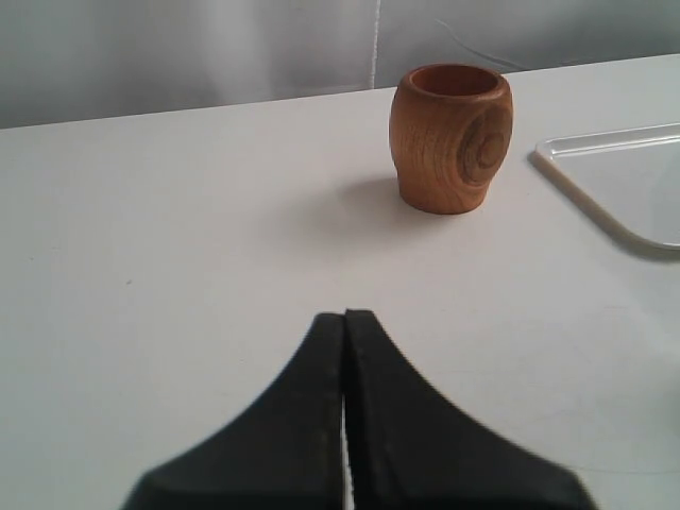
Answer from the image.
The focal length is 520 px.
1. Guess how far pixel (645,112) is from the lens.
Roughly 54.9 cm from the viewpoint.
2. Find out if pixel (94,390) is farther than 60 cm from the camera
No.
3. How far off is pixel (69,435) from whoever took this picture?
I'd estimate 33.4 cm.
